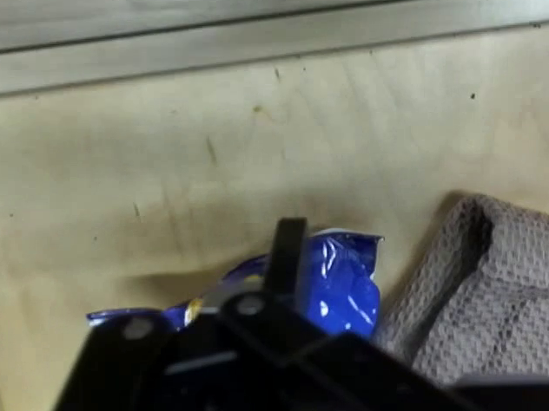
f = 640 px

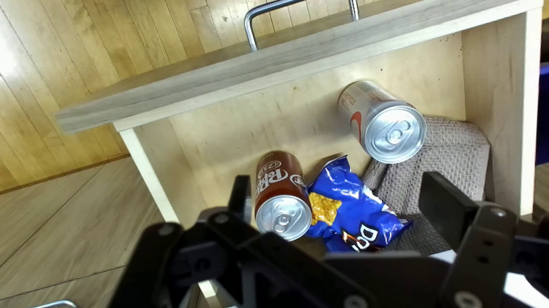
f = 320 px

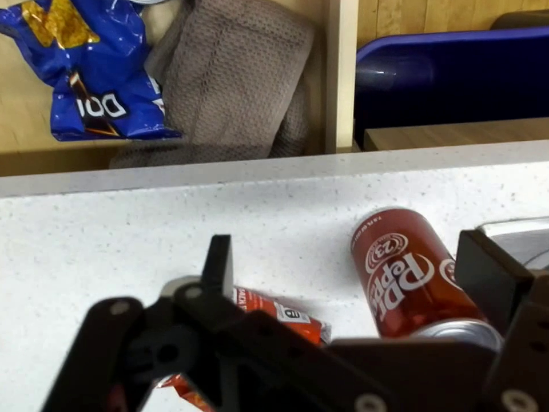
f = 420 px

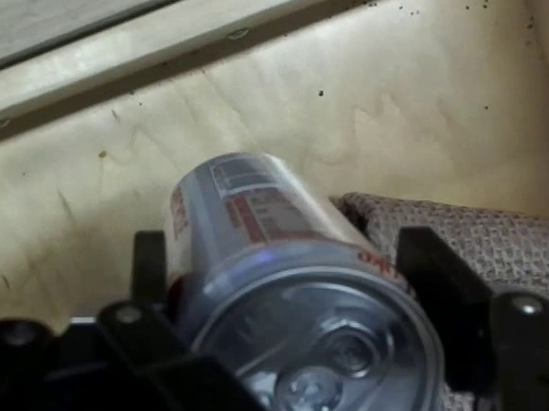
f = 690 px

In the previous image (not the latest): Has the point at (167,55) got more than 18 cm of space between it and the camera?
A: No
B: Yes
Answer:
B: Yes
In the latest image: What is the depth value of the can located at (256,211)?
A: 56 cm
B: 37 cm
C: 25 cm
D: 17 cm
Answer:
D: 17 cm
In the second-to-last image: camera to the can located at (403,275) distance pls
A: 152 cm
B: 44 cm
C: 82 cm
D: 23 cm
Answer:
D: 23 cm
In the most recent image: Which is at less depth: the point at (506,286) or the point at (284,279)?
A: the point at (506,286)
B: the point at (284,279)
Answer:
B: the point at (284,279)
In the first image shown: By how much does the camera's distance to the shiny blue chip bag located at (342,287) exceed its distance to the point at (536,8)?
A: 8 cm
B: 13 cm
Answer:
A: 8 cm
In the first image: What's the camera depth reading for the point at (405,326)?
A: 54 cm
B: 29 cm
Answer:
B: 29 cm
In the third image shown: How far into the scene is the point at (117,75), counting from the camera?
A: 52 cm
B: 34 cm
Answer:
B: 34 cm
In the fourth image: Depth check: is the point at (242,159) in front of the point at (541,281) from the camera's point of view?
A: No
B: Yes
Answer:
B: Yes
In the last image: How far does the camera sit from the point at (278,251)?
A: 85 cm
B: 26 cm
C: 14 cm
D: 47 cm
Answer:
C: 14 cm
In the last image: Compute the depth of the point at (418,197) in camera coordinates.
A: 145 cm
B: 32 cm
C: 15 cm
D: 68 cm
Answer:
B: 32 cm
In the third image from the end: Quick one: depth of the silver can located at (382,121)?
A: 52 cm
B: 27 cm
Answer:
B: 27 cm
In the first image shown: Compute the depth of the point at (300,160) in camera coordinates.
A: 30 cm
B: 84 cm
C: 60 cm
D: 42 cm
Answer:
A: 30 cm
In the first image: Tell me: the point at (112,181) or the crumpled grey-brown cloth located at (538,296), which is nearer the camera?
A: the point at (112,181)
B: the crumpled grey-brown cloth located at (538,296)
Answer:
B: the crumpled grey-brown cloth located at (538,296)
